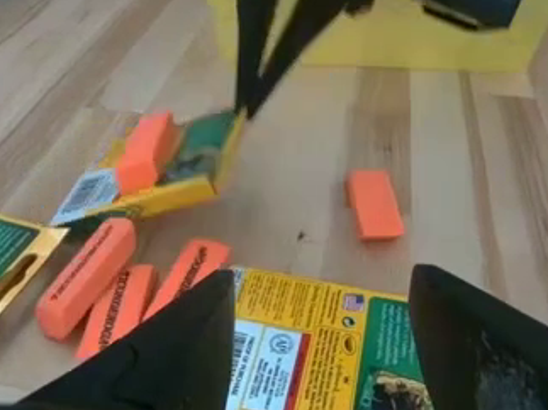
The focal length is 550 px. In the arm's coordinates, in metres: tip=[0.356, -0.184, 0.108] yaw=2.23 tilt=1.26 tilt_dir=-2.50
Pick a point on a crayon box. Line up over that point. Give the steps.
Crayon box: pixel (156, 180)
Going straight down, the gripper lands: below the picture
Error right in the picture ≈ -0.067 m
Error up in the picture ≈ 0.143 m
Picture right, in the arm's axes = (cos(yaw), sin(yaw)) = (cos(2.23), sin(2.23)) = (-0.612, 0.790)
Picture up, in the arm's axes = (-sin(yaw), cos(yaw)) = (-0.790, -0.612)
Move = error right · picture right + error up · picture up = -0.067 · (-0.612, 0.790) + 0.143 · (-0.790, -0.612) = (-0.072, -0.140) m
Target = tip + move = (0.356, -0.184) + (-0.072, -0.140) = (0.284, -0.324) m
Distance to move = √((-0.072)² + (-0.140)²) = 0.157 m
Lined up before moving (within 0.02 m)? 0.157 ≥ 0.02, so no
